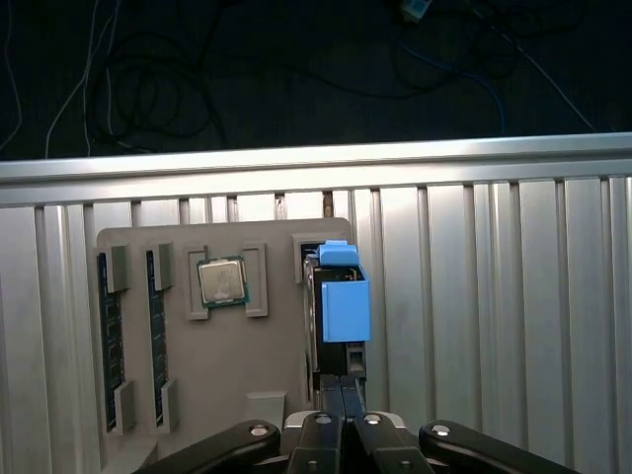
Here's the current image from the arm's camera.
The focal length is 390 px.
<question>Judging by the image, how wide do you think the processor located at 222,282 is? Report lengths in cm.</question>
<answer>That'd be about 3.7 cm.</answer>
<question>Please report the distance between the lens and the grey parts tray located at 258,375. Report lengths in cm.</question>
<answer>Approximately 32.0 cm.</answer>
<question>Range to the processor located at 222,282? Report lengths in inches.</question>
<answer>Looks like 12.0 in.</answer>
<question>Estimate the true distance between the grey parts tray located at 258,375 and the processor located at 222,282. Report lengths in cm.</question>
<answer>Looks like 8.3 cm.</answer>
